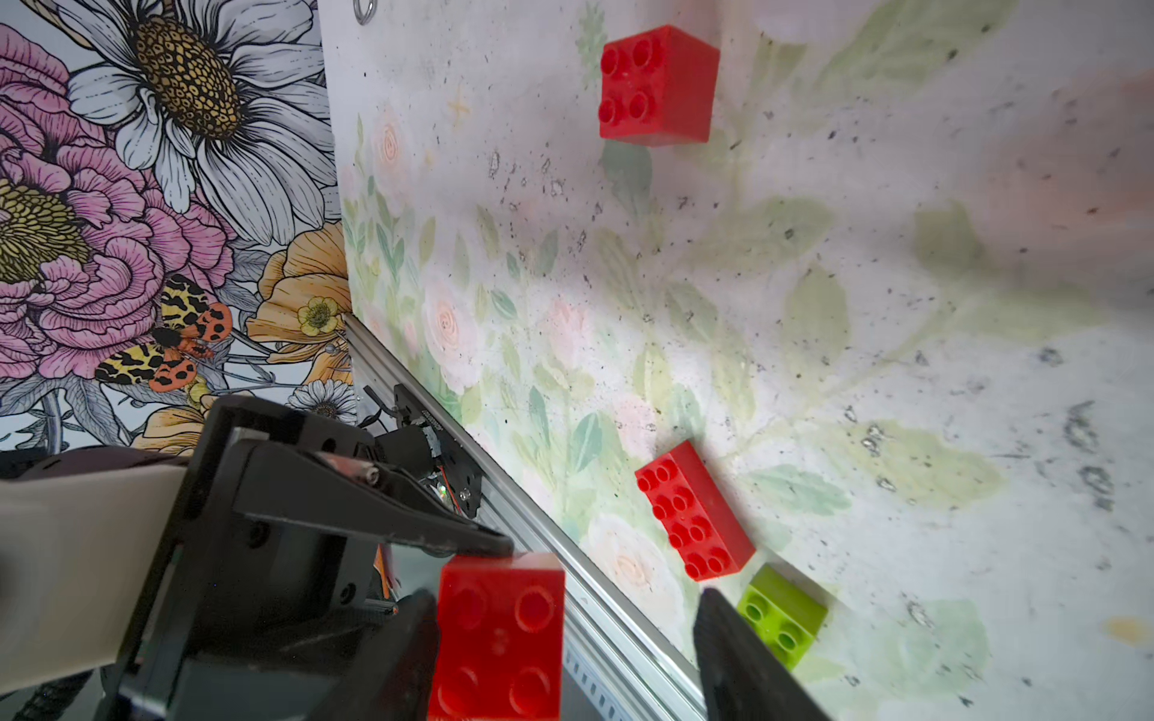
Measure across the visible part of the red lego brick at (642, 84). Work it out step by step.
True size ~ 4.7 cm
Edge pixels: (603, 83), (714, 88)
Size in pixels = sqrt((714 - 603)**2 + (88 - 83)**2) = 111 px
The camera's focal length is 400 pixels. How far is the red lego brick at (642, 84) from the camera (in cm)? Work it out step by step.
Depth = focal length * true size / size in pixels = 400 * 4.7 / 111 = 16.9 cm
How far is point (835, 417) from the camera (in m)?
0.170
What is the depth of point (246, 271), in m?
0.559
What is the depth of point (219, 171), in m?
0.503
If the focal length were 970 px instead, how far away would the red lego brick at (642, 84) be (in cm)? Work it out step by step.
Depth = focal length * true size / size in pixels = 970 * 4.7 / 111 = 41.1 cm
